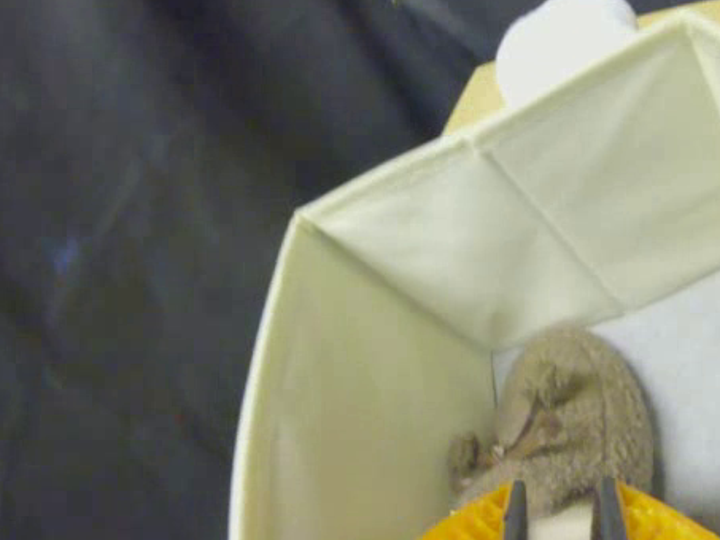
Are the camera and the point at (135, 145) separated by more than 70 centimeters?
No.
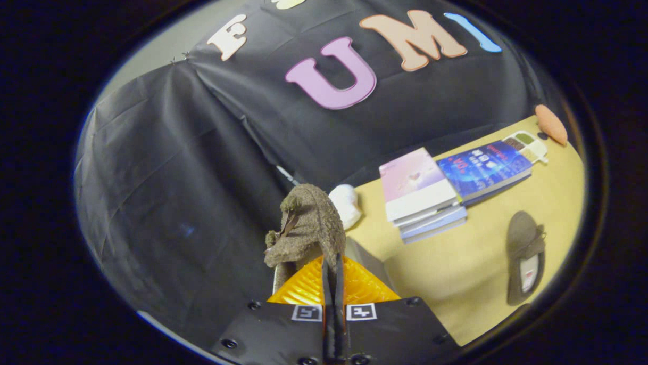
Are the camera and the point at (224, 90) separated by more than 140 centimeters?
No.
